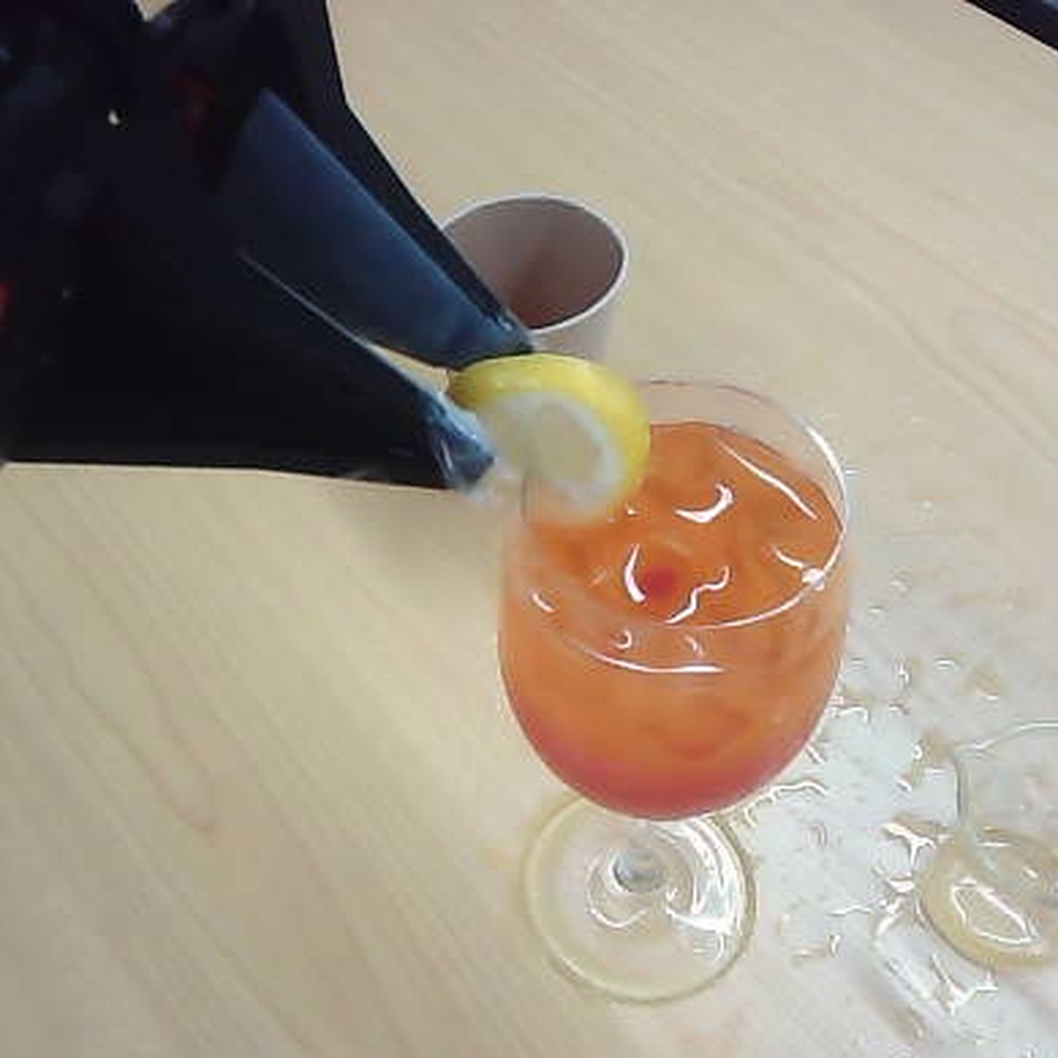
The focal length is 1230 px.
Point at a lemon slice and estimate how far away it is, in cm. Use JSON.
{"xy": [564, 420], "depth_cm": 24.1}
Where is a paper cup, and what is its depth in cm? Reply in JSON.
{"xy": [545, 251], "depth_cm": 47.4}
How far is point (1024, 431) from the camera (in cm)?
50.8
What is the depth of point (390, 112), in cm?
64.6
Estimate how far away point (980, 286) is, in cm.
55.6
